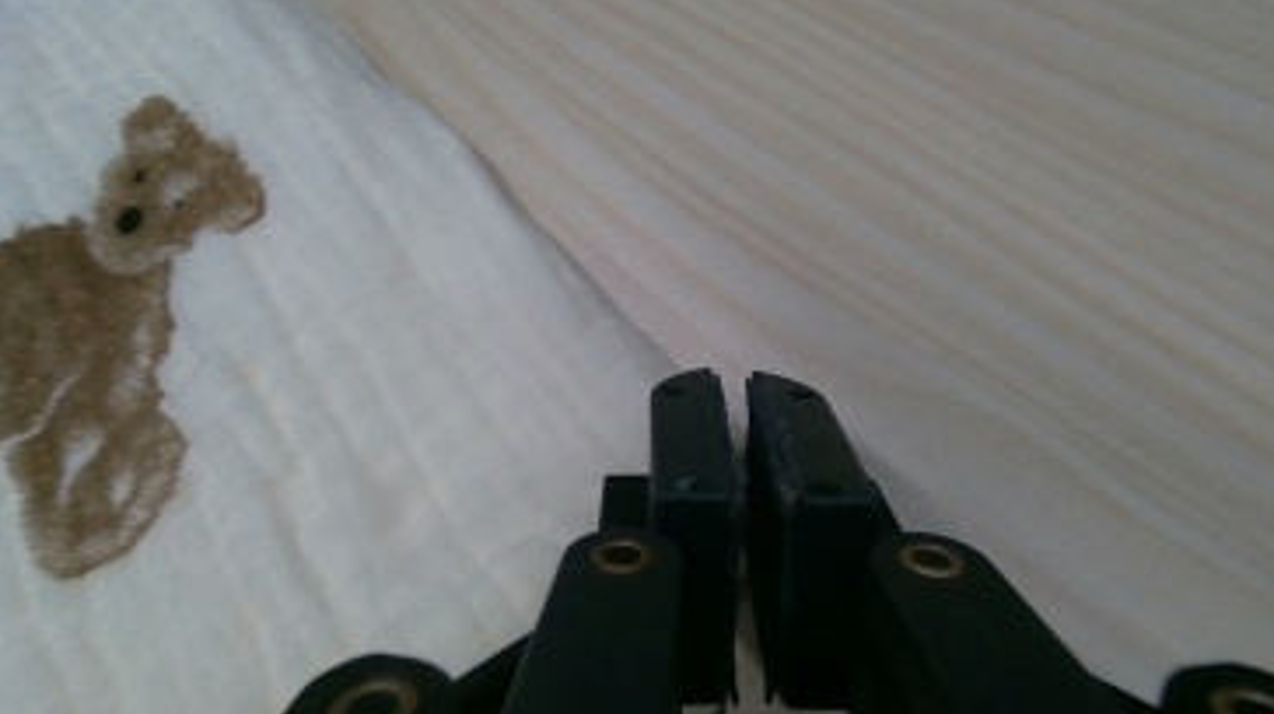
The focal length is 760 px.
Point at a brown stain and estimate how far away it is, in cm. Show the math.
Position in the image: (50, 316)
Endpoints: (9, 439), (241, 163)
Size in the image = sqrt((241 - 9)^2 + (439 - 163)^2) = 361 px
Actual size: about 6.2 cm
Distance = focal length * actual size / size in the image = 760 * 6.2 / 361 = 13.1 cm
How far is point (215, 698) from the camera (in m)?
0.10
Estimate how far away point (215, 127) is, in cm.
15.2
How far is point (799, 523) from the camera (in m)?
0.07
